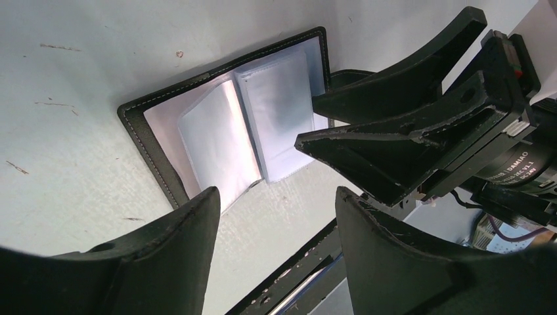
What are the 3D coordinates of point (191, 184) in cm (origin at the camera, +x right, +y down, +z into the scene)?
(-6.5, 1.9, 20.7)

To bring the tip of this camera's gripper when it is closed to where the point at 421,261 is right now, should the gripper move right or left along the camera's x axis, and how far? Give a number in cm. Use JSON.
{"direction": "right", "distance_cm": 3.1}

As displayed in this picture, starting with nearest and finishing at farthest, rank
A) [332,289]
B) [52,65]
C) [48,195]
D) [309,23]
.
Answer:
[52,65] → [48,195] → [309,23] → [332,289]

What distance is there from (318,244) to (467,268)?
0.317m

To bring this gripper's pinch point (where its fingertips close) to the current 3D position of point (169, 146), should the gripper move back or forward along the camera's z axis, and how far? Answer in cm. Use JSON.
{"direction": "forward", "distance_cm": 3.8}

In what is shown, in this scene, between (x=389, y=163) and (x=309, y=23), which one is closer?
(x=389, y=163)

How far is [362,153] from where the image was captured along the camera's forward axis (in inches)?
7.36

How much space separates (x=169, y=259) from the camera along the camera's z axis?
80mm

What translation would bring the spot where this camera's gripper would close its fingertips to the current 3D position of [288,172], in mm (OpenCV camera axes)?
(9, -6, 97)

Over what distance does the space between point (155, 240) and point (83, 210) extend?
130 mm

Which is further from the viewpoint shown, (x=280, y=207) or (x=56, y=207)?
(x=280, y=207)

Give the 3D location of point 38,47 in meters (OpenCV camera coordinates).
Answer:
(-0.114, -0.053, 0.132)

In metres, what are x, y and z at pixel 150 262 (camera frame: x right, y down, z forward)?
(-0.032, 0.026, 0.069)

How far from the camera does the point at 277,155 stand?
0.231 metres

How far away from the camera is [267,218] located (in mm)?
276

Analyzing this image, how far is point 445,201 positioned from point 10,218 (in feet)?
2.038

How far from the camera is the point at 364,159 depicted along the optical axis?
0.617ft

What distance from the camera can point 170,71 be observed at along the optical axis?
0.170 m

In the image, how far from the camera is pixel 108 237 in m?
0.190

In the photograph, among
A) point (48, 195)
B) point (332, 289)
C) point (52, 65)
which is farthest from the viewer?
point (332, 289)

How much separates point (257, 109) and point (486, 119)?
13.4cm

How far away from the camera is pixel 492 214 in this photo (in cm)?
35.7

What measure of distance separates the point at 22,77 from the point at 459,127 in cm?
21.4

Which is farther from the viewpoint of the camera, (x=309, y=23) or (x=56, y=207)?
(x=309, y=23)

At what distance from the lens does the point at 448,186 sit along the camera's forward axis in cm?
17.5

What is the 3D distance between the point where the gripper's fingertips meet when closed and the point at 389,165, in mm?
81

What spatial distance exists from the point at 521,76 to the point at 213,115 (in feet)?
0.571
